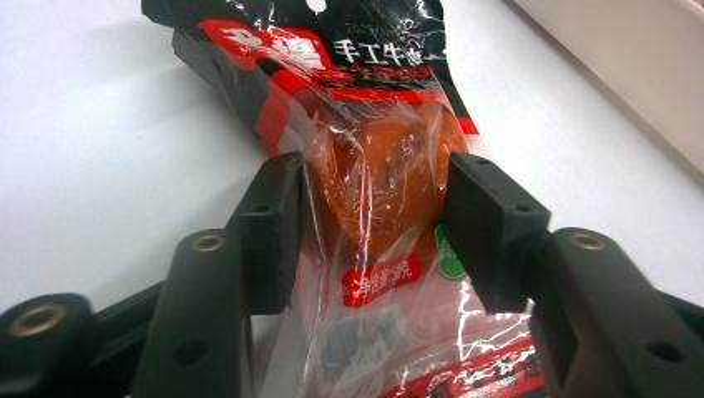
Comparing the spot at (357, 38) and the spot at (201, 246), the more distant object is the spot at (357, 38).
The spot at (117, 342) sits 6.1 cm from the camera.
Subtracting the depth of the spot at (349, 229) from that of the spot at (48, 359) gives -3.9 cm.
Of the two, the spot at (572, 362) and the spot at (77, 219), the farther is the spot at (77, 219).
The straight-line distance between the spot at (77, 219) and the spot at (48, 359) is 5.4 cm.
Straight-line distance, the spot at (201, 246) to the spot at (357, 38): 8.7 cm.
